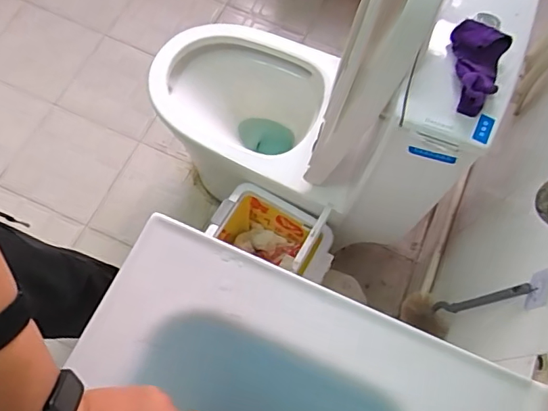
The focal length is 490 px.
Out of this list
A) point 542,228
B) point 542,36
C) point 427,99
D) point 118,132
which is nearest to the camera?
point 427,99

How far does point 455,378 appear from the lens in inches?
19.64

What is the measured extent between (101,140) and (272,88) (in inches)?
23.53

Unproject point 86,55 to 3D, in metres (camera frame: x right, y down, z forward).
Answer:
(-0.624, -0.501, 1.645)

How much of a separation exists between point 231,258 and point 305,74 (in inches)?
31.47

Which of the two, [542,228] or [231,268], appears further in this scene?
[542,228]

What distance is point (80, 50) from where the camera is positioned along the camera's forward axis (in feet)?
5.40

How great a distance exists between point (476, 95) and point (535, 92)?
1.409 feet

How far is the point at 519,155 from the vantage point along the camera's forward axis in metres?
1.14

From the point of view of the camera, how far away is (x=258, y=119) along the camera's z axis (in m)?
1.36

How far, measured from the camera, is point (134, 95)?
5.244ft

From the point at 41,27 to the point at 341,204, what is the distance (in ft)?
4.12

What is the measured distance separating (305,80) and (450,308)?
67.6 cm

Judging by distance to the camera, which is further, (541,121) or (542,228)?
(542,228)

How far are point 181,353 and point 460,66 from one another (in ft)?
1.80

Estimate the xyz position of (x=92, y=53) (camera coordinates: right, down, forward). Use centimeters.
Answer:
(-60.4, -50.7, 164.4)

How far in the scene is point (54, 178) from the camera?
58.74 inches

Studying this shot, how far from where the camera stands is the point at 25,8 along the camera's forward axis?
1.66 metres

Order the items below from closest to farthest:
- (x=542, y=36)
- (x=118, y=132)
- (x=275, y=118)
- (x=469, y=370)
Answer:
(x=469, y=370) → (x=542, y=36) → (x=275, y=118) → (x=118, y=132)

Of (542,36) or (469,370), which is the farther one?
(542,36)

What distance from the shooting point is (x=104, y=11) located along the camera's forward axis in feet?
5.58

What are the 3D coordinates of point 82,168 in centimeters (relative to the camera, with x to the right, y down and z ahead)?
(-58.7, -11.3, 151.4)

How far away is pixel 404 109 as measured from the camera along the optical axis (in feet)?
2.33
